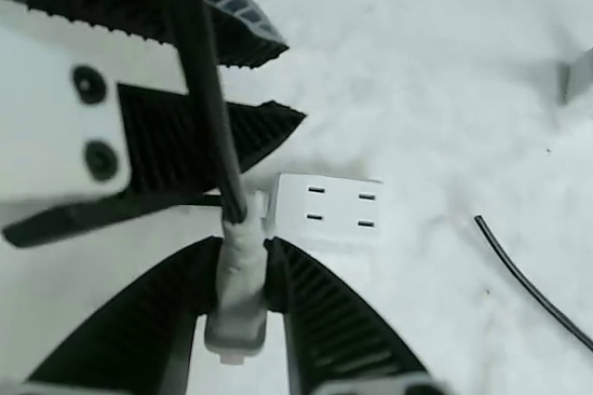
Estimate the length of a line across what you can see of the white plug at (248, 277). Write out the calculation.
True span ≈ 1.2 cm
Endpoints: (216, 274), (266, 279)
Apparent span = √((266 − 216)² + (279 − 274)²) = 50 px
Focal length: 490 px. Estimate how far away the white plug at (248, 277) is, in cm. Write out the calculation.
Depth = focal length × true span / apparent span = 490 × 1.2 / 50 = 11.8 cm
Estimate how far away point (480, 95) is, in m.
0.248
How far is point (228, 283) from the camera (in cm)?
11.8
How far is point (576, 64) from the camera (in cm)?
25.1
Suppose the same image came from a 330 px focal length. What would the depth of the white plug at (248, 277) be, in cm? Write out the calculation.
Depth = focal length × true span / apparent span = 330 × 1.2 / 50 = 7.9 cm
